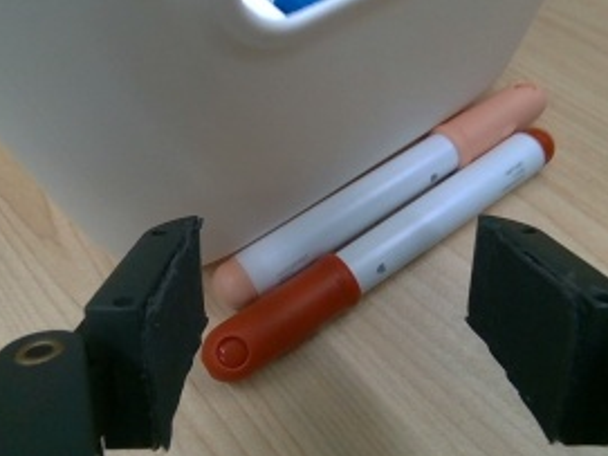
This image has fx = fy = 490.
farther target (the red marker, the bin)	the red marker
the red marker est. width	0.014 meters
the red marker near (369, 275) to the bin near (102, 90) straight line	0.089 meters
